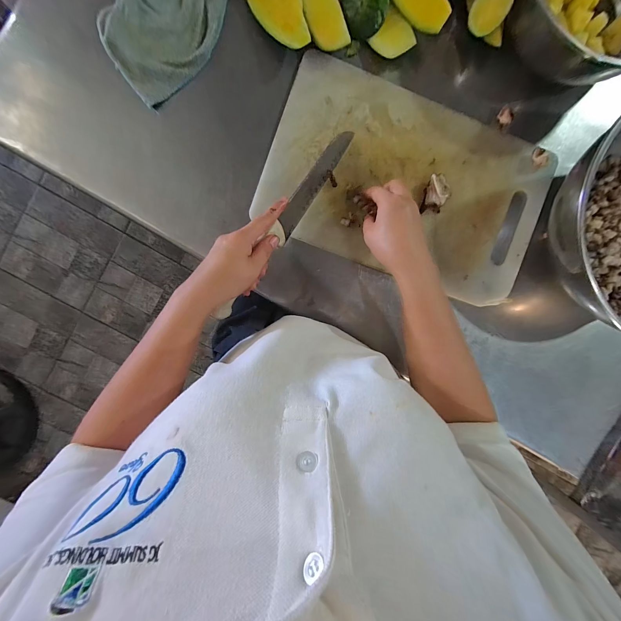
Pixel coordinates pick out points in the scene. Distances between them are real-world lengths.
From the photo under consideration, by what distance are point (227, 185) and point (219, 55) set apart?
6.55 inches

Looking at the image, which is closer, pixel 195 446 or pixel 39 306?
pixel 195 446

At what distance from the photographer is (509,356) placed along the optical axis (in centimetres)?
42.1

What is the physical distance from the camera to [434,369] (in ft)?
1.014

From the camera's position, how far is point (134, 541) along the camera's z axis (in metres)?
0.130

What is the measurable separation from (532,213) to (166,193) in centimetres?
52.4

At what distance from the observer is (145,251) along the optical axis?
1.162 metres

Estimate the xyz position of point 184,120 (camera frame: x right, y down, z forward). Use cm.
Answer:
(-16.9, -25.3, 36.4)

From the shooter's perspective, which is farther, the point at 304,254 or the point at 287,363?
the point at 304,254

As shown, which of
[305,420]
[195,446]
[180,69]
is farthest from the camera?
[180,69]

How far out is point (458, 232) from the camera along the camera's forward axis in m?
0.393

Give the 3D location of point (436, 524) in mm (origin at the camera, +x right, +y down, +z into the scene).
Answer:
(72, 123, 156)

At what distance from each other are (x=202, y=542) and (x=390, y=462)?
10.9 cm

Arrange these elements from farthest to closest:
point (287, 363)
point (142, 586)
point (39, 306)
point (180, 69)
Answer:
point (39, 306) > point (180, 69) > point (287, 363) > point (142, 586)

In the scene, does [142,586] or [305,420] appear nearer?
[142,586]

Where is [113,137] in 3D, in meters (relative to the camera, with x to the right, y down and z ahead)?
(-0.263, -0.232, 0.365)

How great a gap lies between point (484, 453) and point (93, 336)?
57.36 inches

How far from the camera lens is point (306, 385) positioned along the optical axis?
0.214 meters

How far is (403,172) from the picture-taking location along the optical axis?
384mm

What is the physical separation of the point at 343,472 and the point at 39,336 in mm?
1516

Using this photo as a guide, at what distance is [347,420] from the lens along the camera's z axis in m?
0.187

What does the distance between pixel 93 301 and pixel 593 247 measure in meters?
1.534

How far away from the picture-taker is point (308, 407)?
0.191 metres
